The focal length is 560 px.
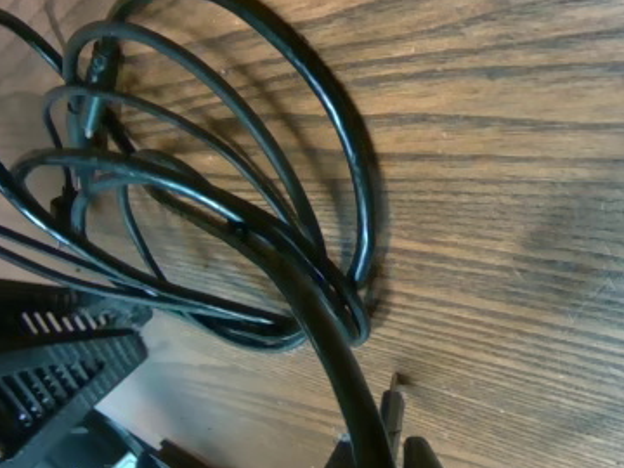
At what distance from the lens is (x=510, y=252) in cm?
12.2

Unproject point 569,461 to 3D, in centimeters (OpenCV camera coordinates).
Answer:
(7.5, 6.7, 15.3)

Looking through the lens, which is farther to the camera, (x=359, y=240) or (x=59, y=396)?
(x=59, y=396)

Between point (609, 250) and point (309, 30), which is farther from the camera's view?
point (309, 30)

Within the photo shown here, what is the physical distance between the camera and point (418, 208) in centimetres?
13.4

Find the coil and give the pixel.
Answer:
(195, 174)

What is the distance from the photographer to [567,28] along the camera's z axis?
3.37 inches

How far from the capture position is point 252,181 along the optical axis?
171 mm

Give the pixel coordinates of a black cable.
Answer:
(316, 312)

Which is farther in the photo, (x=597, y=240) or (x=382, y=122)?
(x=382, y=122)

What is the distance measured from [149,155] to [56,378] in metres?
0.097

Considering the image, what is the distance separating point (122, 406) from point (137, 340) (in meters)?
0.451

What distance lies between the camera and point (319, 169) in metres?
0.152

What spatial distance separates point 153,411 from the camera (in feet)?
1.781

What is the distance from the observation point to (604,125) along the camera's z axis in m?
0.090

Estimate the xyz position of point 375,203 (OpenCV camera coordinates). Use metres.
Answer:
(0.017, -0.008, 0.145)

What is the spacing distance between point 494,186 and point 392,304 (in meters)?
0.063

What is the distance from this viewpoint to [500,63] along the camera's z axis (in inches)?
3.84

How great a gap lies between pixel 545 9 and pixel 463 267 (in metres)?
0.066
